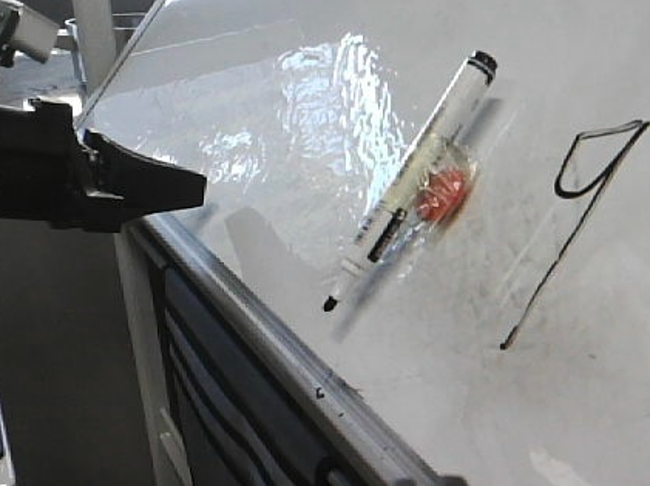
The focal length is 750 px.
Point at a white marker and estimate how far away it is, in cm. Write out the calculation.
Location: (454, 111)
Edges: (326, 311), (489, 55)
Size in pixels = √((489 - 326)² + (311 - 55)²) = 303 px
Real size ≈ 14.4 cm
Depth = focal length × real size / size in pixels = 750 × 14.4 / 303 = 35.6 cm
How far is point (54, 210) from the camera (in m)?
0.43
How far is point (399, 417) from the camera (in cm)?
31.7
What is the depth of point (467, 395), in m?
0.30
